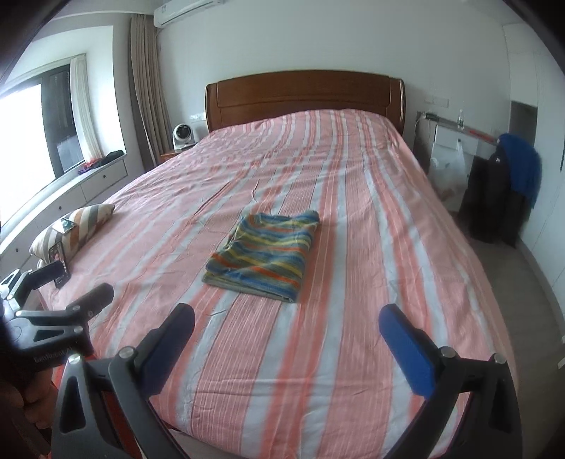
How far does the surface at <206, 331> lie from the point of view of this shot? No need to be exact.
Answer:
0.35 metres
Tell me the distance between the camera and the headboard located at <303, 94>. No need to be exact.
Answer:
1.53 metres
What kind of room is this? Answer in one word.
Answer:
Bedroom
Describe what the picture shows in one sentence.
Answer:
A folded blue-green striped cloth lies on a large surface covered with a pink and white striped sheet, with black gripper parts in the foreground and a window on the left.
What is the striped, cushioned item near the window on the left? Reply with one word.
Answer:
Pillow
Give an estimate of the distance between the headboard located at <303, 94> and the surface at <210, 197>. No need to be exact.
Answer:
1.42 metres
